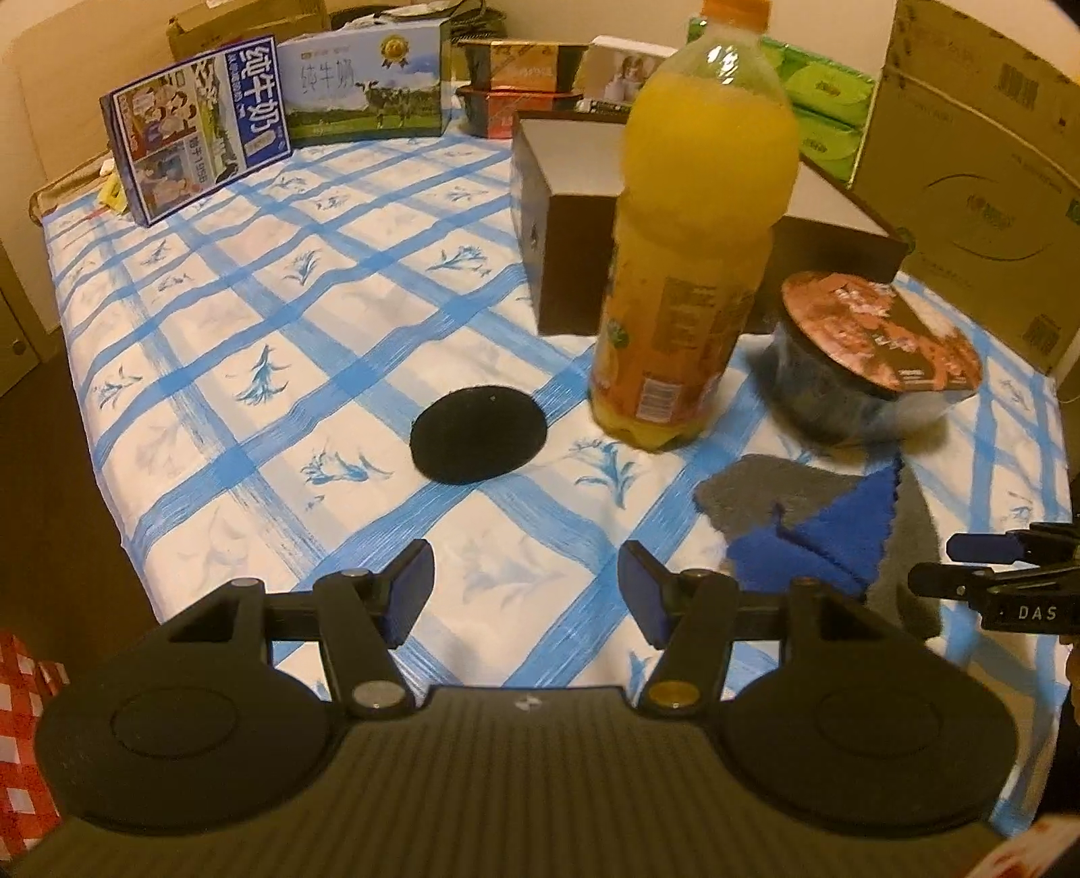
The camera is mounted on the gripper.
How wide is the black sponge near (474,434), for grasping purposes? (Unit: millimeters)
89 millimeters
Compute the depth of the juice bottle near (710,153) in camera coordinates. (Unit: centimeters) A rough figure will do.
18 centimeters
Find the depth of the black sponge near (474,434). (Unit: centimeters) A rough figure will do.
32 centimeters
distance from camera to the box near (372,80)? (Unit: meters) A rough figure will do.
0.64 meters
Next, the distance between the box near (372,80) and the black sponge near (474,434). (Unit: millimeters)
676 millimeters
